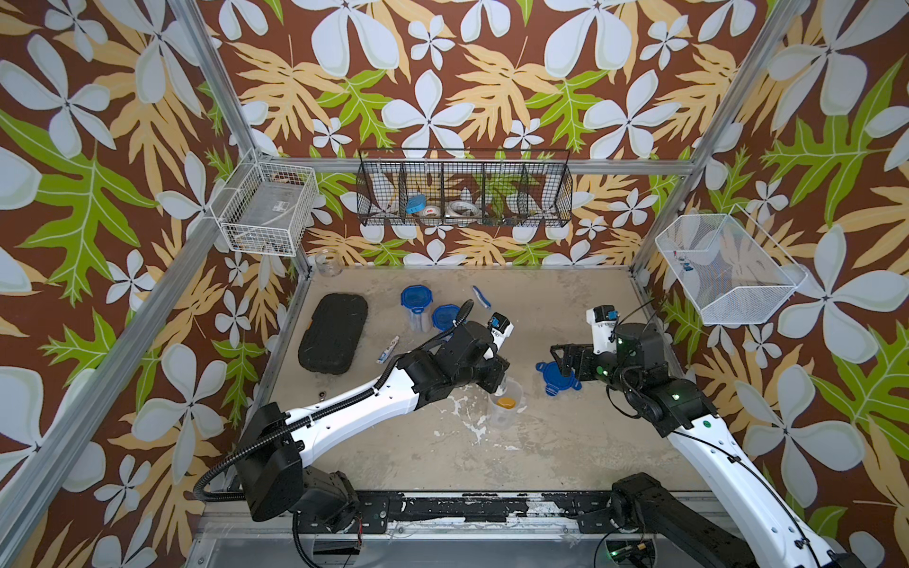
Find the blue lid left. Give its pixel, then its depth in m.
(416, 298), 0.978 m
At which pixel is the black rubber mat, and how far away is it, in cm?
(333, 313), 103.3 cm
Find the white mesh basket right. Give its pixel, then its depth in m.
(733, 272), 0.832 m
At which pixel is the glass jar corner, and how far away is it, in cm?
(329, 262), 123.7 cm
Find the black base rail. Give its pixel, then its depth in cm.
(416, 511), 76.7 cm
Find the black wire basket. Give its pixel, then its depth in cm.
(412, 188), 99.5 cm
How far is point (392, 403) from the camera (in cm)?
50.2
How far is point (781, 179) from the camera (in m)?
0.710
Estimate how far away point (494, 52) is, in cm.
75.5
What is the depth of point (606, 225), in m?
1.138
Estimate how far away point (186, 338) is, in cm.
70.7
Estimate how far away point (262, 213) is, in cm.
86.5
